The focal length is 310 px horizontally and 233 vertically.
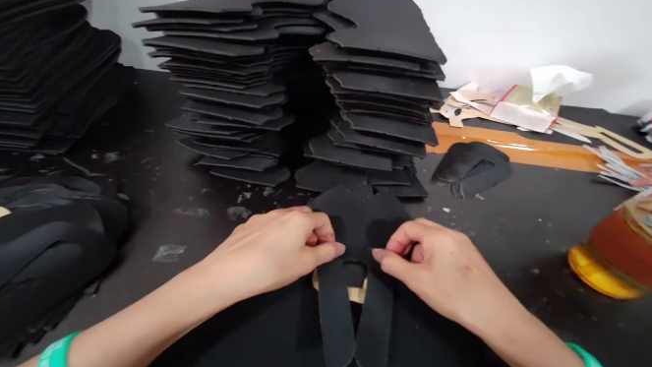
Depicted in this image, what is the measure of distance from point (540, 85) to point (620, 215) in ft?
1.132

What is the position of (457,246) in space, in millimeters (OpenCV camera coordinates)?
(108, 66, 266)

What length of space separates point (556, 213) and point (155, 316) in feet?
1.447

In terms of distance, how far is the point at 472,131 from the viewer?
52.2 centimetres

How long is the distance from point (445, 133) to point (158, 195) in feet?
1.438

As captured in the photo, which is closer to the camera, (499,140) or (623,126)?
(499,140)

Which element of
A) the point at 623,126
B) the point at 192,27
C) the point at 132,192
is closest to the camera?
the point at 192,27

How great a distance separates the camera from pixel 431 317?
0.302 m

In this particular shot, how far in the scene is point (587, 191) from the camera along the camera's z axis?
0.441m

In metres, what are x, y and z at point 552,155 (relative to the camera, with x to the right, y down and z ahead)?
(0.382, -0.060, 0.493)

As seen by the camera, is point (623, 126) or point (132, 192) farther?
point (623, 126)

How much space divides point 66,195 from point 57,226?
4.4 cm

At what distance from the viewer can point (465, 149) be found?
1.601 ft

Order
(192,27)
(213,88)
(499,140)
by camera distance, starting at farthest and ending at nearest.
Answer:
(499,140) → (213,88) → (192,27)

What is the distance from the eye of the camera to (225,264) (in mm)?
242

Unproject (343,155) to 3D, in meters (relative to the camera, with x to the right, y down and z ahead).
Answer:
(0.020, -0.041, 0.333)

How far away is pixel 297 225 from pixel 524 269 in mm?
254

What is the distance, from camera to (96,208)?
326 mm

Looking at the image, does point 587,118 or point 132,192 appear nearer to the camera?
point 132,192

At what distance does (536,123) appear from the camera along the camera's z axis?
514 mm

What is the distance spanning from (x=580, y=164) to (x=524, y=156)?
3.67 inches

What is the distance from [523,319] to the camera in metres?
0.237

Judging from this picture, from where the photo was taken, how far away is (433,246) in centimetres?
27.4
